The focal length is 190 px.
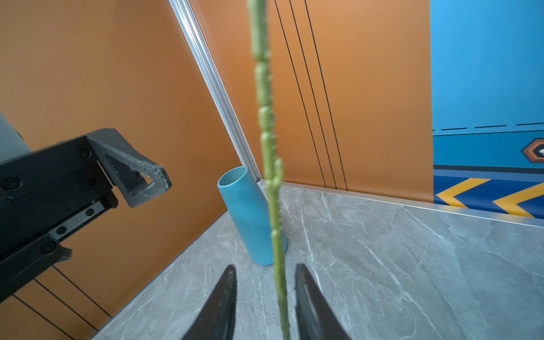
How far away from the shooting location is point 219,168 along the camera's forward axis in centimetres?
76.9

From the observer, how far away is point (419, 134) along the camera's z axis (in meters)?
0.40

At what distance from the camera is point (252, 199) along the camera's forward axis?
1.287 ft

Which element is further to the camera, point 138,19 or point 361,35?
point 138,19

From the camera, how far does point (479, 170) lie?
364 mm

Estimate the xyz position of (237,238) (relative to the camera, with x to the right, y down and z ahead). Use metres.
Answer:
(-0.085, 0.208, 0.570)

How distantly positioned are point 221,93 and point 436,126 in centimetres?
64.5

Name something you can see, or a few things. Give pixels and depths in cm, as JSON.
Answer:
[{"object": "blue cylindrical tube", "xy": [252, 217], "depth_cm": 39.8}]

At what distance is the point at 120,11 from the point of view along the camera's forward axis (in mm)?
532

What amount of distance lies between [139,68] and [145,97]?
3.05 inches

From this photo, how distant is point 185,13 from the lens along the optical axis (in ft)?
2.05

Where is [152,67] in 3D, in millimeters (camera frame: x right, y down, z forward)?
(-352, -280, 592)

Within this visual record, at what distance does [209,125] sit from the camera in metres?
0.73

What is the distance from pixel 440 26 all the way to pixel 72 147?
49.8 cm

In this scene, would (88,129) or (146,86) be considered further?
(146,86)

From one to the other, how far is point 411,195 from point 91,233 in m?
0.84

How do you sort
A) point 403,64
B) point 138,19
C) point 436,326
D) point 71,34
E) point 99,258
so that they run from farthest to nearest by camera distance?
point 138,19, point 99,258, point 71,34, point 403,64, point 436,326

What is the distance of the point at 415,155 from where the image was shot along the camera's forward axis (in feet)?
1.39
